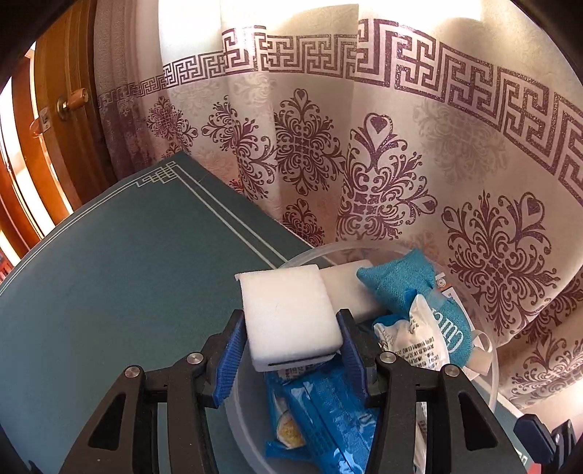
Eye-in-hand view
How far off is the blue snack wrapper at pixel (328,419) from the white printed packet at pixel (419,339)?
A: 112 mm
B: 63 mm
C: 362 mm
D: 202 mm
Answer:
B
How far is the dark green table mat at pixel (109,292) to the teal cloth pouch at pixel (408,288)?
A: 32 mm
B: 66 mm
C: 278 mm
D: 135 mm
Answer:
C
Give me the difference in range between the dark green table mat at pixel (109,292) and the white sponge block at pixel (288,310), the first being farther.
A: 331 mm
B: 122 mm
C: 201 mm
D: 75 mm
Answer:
D
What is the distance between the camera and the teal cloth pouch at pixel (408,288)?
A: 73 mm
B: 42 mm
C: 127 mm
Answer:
C
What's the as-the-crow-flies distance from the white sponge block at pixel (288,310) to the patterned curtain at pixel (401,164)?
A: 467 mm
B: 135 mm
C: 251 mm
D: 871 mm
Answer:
B
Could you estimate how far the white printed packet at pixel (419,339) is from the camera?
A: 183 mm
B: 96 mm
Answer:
B
